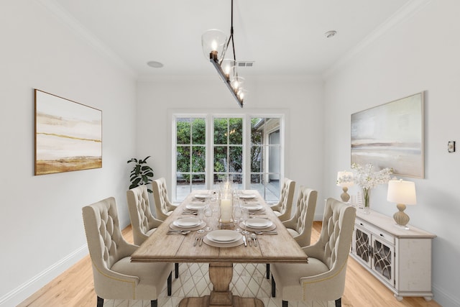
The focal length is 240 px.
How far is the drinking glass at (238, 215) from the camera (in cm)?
215.8
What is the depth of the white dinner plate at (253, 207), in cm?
250.2
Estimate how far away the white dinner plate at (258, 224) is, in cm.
190.1
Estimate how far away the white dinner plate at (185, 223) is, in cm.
190.8
